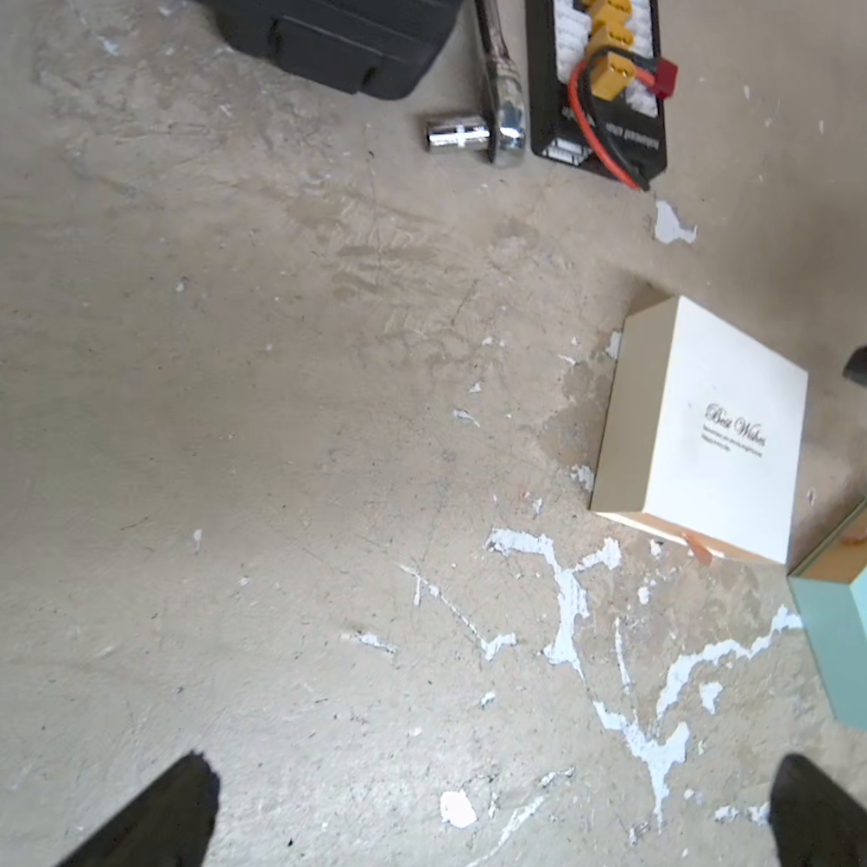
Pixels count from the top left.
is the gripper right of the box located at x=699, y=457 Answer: no
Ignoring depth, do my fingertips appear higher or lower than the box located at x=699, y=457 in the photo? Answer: lower
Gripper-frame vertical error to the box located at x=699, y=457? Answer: down: 0.021 m
